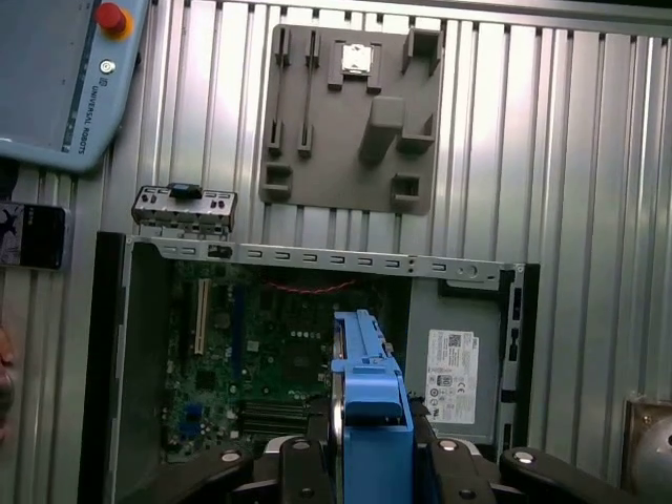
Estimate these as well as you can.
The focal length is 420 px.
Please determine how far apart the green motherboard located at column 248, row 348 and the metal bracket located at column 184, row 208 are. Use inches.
~7.5 inches.
